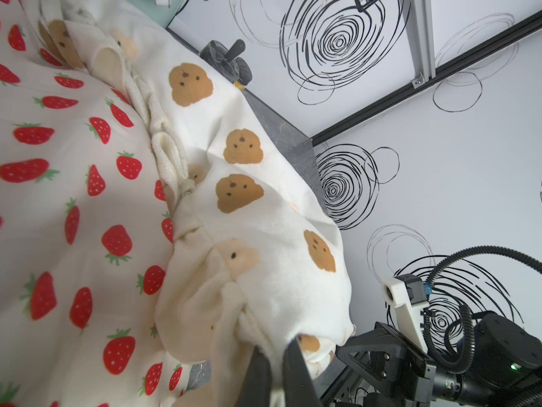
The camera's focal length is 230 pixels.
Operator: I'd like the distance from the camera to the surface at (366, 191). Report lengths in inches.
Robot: Approx. 31.7 in.
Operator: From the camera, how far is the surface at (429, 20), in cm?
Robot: Approx. 50.6 cm.
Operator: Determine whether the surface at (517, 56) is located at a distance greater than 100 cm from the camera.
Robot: No.
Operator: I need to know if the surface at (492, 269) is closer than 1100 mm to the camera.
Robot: Yes.
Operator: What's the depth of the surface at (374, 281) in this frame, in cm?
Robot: Approx. 74.6 cm.
